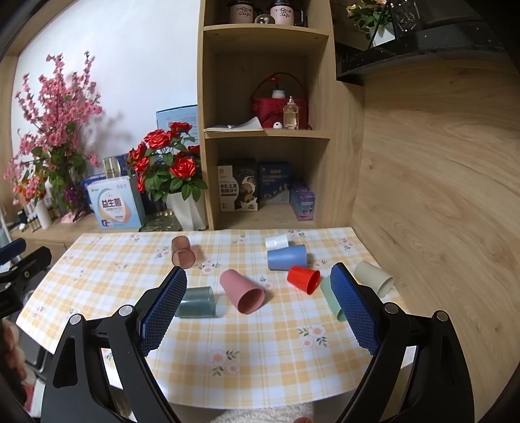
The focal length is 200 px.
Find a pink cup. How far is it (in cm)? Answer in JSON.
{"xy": [233, 284], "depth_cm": 42.6}
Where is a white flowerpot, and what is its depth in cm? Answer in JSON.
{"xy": [190, 213], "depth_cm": 72.0}
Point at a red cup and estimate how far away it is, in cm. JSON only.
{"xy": [305, 279], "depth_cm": 44.6}
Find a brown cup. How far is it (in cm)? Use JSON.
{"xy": [183, 257], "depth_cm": 53.4}
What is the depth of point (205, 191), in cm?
66.2
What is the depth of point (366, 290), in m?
0.081
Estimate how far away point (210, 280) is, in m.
0.515
